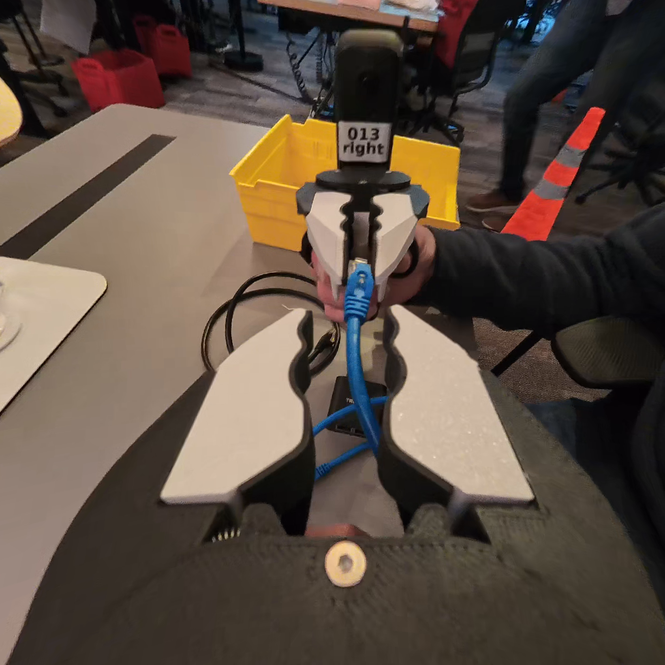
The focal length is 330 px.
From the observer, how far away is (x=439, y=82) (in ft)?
6.86

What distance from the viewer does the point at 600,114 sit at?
40.43 inches

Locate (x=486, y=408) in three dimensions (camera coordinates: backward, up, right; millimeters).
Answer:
(-78, -19, 38)

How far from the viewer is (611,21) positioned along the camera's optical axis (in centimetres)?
123.4

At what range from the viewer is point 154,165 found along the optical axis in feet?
1.98

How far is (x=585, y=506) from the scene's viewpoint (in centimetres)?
5.7

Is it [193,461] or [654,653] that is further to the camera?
[193,461]

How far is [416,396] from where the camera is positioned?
0.08m

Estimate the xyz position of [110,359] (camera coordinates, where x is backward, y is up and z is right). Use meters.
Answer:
(-0.349, -0.030, -0.229)

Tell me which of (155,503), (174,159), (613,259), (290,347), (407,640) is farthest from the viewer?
(174,159)

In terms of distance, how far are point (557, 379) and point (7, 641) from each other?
146.0cm

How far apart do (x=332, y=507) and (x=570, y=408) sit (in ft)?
1.04

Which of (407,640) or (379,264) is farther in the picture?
(379,264)

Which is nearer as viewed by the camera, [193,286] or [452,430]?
[452,430]

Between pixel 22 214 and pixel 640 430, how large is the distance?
78.9 cm

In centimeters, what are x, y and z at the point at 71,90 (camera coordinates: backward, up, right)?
(-255.7, 178.8, -192.7)

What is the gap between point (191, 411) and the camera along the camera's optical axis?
0.266 feet

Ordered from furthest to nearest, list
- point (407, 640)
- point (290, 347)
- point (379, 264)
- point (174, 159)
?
point (174, 159) > point (379, 264) > point (290, 347) > point (407, 640)

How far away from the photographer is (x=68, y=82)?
2636 millimetres

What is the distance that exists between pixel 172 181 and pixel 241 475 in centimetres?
63.5

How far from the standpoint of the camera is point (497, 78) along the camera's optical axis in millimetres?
3863

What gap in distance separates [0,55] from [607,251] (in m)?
2.83

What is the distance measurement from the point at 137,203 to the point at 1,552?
460 mm
